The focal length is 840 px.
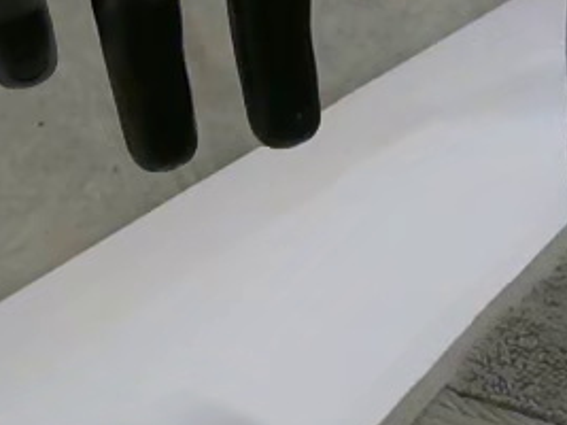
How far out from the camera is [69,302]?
0.488 metres

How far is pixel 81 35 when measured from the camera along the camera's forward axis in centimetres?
56.7

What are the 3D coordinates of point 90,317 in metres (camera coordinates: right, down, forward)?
(-0.106, 0.058, 0.452)

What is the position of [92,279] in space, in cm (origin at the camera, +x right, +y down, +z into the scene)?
(-11.8, 4.2, 51.3)

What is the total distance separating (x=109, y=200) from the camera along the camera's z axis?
1.908 feet

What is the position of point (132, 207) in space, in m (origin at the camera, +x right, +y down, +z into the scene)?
(-0.106, -0.003, 0.591)

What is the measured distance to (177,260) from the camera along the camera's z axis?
0.481 metres

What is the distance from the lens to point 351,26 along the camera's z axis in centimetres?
68.1

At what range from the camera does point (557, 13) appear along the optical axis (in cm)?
67.3

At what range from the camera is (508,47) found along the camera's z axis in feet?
2.064

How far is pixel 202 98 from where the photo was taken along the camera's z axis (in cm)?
61.6

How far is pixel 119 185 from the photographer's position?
1.922ft
